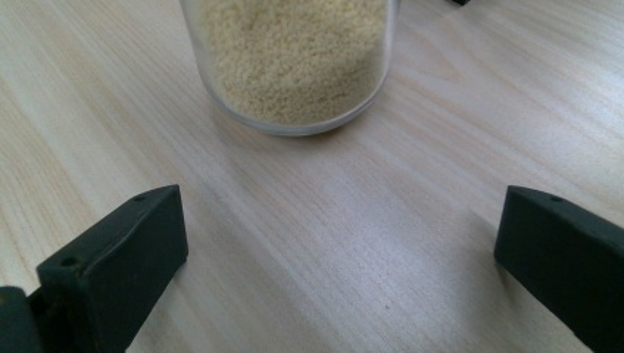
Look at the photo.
**What's the depth of the spot at (401, 140) in this frame?**
12.3cm.

**How far from the camera would you say the spot at (314, 77) is?**
About 9.3cm.

**Tell me how far into the scene the spot at (423, 289) sits, measured from the camera.**
Depth: 9.8cm.

